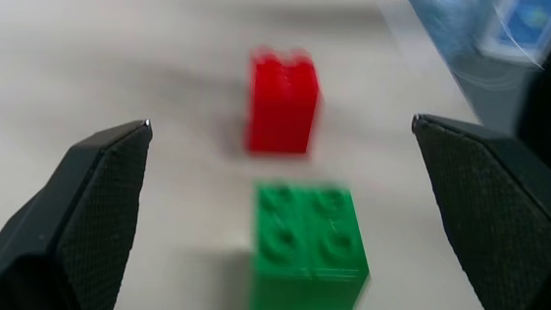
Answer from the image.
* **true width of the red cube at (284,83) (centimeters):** 2.9
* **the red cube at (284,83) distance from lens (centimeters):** 17.4
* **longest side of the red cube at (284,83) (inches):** 1.8
